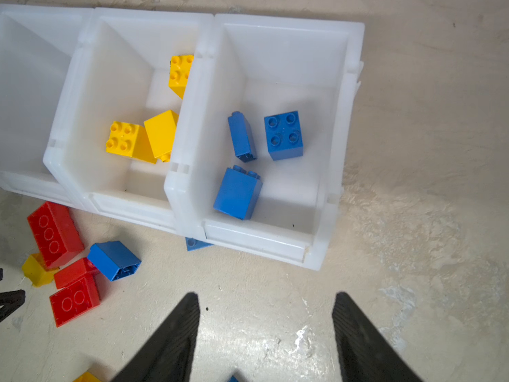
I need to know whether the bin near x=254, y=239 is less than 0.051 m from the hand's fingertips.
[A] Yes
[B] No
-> B
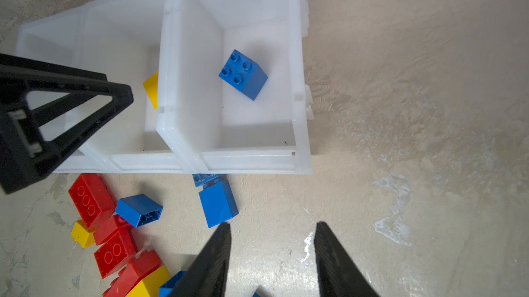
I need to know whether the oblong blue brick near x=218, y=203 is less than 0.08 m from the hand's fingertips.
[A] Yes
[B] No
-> B
